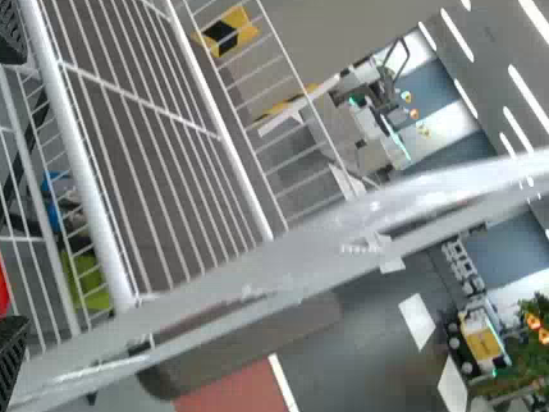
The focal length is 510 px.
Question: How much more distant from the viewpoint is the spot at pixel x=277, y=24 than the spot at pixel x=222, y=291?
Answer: 1.56 metres

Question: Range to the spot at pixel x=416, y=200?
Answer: 0.22 metres

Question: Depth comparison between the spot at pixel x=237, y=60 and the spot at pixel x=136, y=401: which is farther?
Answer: the spot at pixel x=237, y=60

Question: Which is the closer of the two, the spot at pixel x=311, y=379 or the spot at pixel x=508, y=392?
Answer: the spot at pixel x=311, y=379

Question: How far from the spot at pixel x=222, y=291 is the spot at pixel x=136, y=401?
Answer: 1.52 metres

